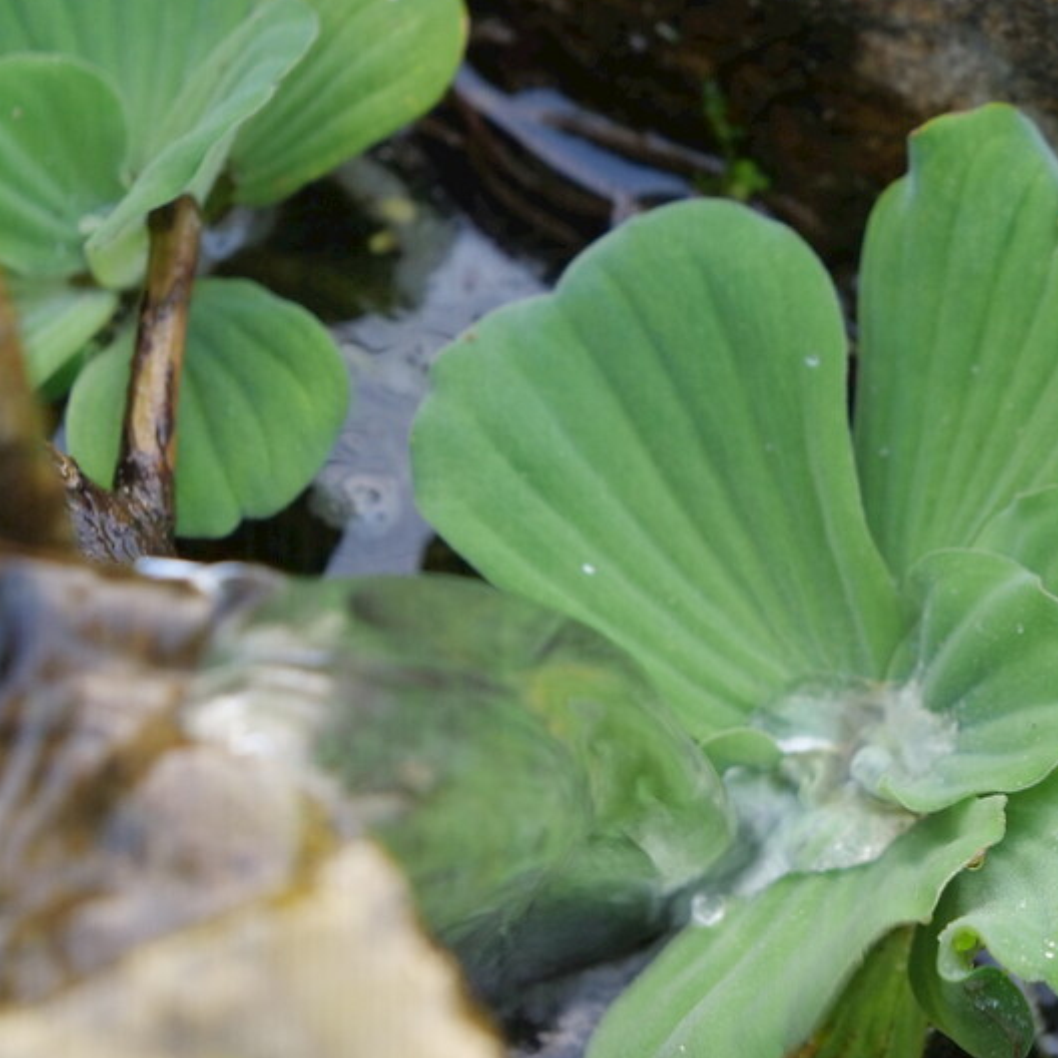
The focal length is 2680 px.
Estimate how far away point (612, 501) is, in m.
0.373
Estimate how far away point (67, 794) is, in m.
0.259
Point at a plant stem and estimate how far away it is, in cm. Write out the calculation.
Position in the image: (161, 363)
Edges: (165, 546), (181, 197)
Size in pixels = √((181 − 165)² + (546 − 197)²) = 349 px
True size ≈ 5.1 cm
Depth = focal length × true size / size in pixels = 2680 × 5.1 / 349 = 39.2 cm
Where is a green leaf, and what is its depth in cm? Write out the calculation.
Position in the image: (670, 459)
Edges: (562, 283), (804, 676)
Size in pixels = √((804 − 562)² + (676 − 283)²) = 462 px
True size ≈ 6.4 cm
Depth = focal length × true size / size in pixels = 2680 × 6.4 / 462 = 37.1 cm
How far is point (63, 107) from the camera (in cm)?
38.6
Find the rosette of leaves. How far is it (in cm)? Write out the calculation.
Position in the image: (882, 590)
Edges: (916, 139), (972, 1050)
Size in pixels = √((972 − 916)² + (1050 − 139)²) = 913 px
True size ≈ 12.5 cm
Depth = focal length × true size / size in pixels = 2680 × 12.5 / 913 = 36.7 cm
